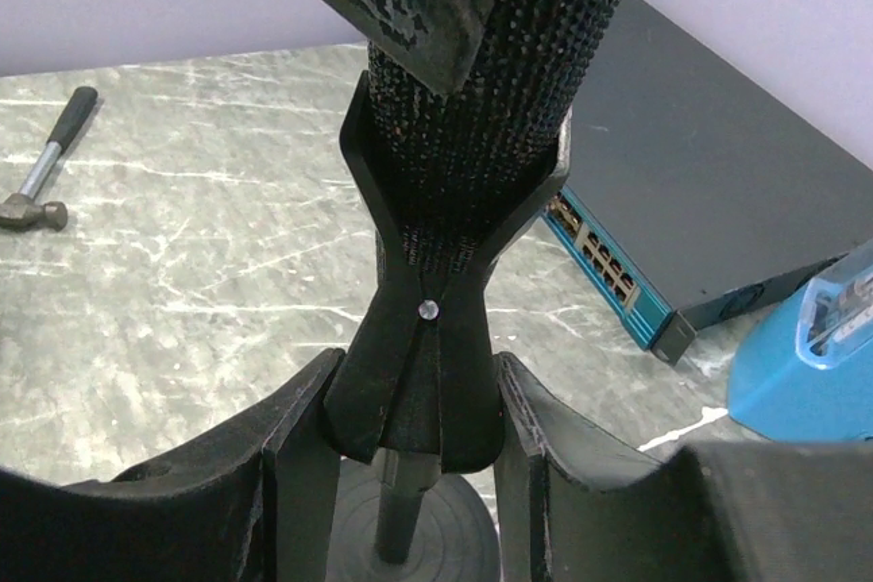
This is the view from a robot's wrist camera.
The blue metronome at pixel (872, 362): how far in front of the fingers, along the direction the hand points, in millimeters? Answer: 88
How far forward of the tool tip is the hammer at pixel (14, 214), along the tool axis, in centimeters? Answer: 20.9
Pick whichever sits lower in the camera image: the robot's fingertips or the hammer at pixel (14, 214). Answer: the robot's fingertips
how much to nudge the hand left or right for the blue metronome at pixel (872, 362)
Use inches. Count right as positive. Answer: 9.1
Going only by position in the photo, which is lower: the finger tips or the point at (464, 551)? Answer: the point at (464, 551)
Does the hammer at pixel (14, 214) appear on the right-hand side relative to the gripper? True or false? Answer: false
